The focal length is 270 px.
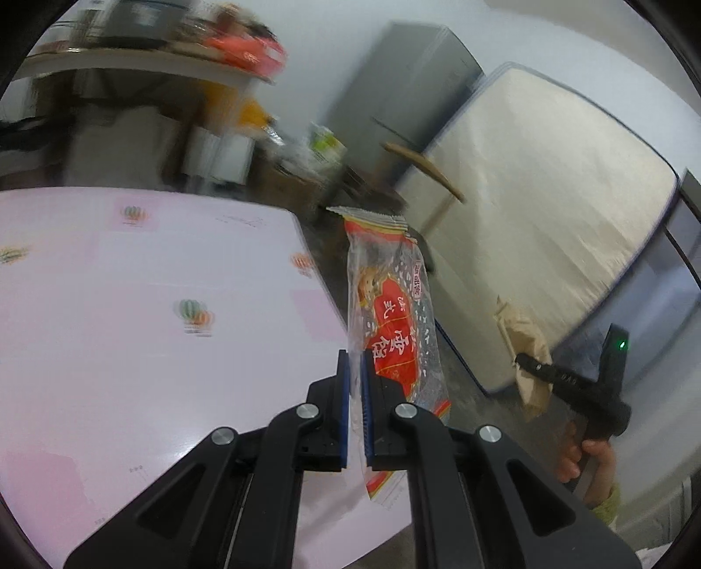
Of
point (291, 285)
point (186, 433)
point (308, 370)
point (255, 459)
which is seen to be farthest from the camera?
point (291, 285)

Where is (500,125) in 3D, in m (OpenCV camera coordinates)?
(0.950, -1.069, 1.267)

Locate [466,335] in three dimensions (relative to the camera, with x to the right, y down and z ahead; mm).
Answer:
(666, 239, 1437)

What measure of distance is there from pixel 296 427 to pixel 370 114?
6.116ft

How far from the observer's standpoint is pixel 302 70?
144.4cm

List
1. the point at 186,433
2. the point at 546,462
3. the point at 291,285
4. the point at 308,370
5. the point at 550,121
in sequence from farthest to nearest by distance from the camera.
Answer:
the point at 546,462, the point at 550,121, the point at 291,285, the point at 308,370, the point at 186,433

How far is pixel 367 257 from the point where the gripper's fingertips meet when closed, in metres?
0.068

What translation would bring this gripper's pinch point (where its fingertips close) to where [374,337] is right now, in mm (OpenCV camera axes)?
(13, -10, 18)

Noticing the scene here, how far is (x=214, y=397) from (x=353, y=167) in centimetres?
146.8

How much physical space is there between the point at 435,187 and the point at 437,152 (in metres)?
0.274

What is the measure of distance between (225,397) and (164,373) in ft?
0.221

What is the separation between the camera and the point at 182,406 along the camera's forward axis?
0.196 meters

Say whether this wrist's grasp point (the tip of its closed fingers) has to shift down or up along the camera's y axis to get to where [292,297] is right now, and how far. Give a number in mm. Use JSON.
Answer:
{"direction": "up", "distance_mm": 29}

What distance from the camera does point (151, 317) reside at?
23.6 centimetres

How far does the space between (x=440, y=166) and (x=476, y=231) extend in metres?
0.523

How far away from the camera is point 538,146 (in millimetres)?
1118

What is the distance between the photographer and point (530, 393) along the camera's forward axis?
10.52 inches

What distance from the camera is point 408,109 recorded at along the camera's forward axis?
1.445m

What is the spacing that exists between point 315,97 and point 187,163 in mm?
1142

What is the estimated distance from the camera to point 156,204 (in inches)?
13.70

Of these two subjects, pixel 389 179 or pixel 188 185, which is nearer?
pixel 188 185

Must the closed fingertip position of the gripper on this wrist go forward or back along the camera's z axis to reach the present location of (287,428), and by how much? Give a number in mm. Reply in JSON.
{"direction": "back", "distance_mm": 60}

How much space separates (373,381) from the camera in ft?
0.328

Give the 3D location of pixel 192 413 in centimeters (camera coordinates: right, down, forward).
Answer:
(-14.5, 11.0, 19.7)

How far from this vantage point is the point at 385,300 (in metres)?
0.160

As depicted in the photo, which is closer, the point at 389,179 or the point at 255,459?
the point at 255,459

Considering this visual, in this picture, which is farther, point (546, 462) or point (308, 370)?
point (546, 462)
